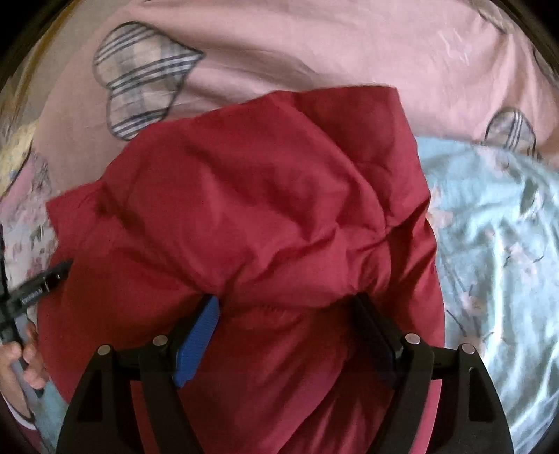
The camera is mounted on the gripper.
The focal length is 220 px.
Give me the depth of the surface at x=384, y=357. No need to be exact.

The depth is 0.07 m.

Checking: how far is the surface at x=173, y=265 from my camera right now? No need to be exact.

It's 0.10 m away.

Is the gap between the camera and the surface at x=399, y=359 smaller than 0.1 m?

yep

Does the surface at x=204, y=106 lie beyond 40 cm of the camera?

nope

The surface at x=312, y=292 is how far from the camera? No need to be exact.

The depth is 0.11 m.

